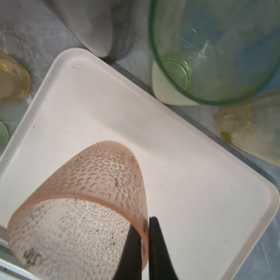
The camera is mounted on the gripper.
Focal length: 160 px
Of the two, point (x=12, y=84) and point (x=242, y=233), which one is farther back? Point (x=242, y=233)
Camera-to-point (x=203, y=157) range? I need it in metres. About 0.234 meters
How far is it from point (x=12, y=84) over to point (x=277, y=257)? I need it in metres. About 0.460 meters
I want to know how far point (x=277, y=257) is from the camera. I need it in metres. About 0.262 meters
